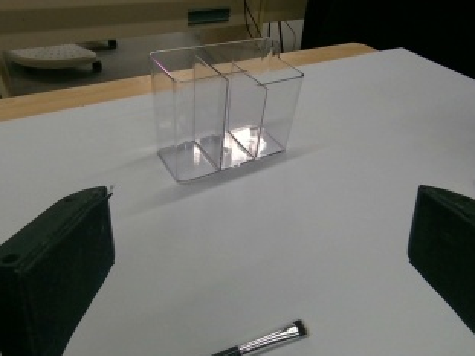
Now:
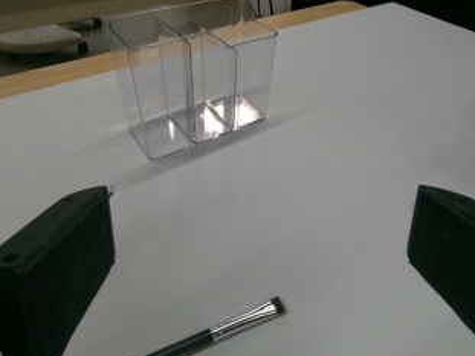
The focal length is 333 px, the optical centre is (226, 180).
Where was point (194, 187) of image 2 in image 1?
[219, 210]
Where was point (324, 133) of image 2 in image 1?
[340, 167]
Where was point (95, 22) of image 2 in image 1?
[110, 43]
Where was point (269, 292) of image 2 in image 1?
[291, 315]
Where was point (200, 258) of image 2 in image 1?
[226, 279]
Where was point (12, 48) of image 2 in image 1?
[30, 63]
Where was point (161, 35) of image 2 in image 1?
[197, 69]
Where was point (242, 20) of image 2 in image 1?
[268, 59]
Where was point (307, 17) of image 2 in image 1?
[321, 56]
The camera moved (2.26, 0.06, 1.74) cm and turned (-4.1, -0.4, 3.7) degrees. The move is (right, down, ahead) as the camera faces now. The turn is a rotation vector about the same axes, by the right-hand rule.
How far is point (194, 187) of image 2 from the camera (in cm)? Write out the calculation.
In image 1: (219, 210)
Lens distortion: small
Corrected for the turn = (219, 210) rotated by (4.1, 0.4, -3.7) degrees = (223, 186)
Disparity in x = 223 - 194 = 29 px
Pixels from centre = 223 - 226 = -3 px
Depth = (focal length * move right - pixels from centre * move ahead) / disparity = (333 * 2.26 - (-3) * 1.74) / 29 = (752.58 - (-5.22)) / 29 = 757.8 / 29 = 26.1 cm
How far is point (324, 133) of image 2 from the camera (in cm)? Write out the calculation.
In image 1: (340, 167)
Lens distortion: small
Corrected for the turn = (340, 167) rotated by (4.1, 0.4, -3.7) degrees = (341, 135)
Disparity in x = 341 - 324 = 17 px
Pixels from centre = 341 - 226 = 115 px
Depth = (focal length * move right - pixels from centre * move ahead) / disparity = (333 * 2.26 - 115 * 1.74) / 17 = (752.58 - 200.1) / 17 = 552.48 / 17 = 32.5 cm
